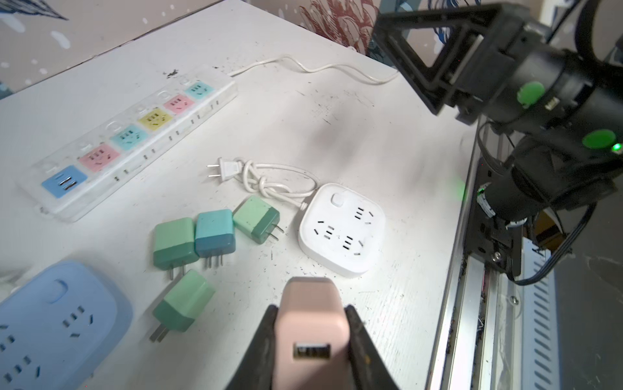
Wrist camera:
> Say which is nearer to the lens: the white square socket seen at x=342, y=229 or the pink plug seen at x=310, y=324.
the pink plug
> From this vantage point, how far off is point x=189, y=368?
21.2 centimeters
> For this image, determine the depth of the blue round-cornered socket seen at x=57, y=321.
19.5 centimeters
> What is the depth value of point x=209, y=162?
33.3 centimeters
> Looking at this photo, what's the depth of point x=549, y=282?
29.6 centimeters
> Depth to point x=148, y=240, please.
26.7 centimeters
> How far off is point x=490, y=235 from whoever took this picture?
30.5 centimeters
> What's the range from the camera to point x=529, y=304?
27.7 centimeters
